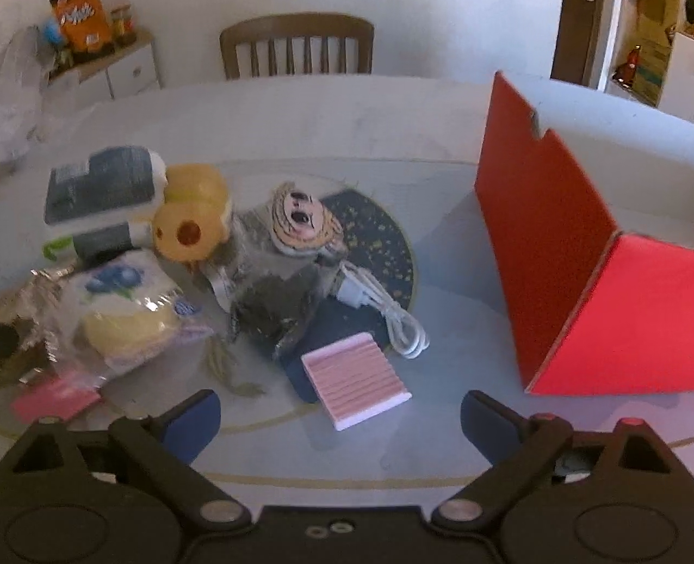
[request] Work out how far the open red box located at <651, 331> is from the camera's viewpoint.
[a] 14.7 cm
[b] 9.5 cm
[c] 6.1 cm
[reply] a
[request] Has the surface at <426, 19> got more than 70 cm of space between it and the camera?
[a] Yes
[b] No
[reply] a
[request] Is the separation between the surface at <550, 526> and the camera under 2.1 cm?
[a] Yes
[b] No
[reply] b
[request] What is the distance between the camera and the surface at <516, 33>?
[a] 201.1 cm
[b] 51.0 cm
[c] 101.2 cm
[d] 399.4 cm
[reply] c
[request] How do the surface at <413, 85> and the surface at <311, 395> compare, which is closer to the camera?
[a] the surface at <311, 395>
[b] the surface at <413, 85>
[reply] a
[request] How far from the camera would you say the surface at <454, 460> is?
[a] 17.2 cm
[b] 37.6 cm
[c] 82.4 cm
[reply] a
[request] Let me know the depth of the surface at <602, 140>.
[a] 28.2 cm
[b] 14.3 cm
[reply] a
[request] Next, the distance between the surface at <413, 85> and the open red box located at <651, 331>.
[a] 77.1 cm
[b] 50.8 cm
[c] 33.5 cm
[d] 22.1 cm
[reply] b
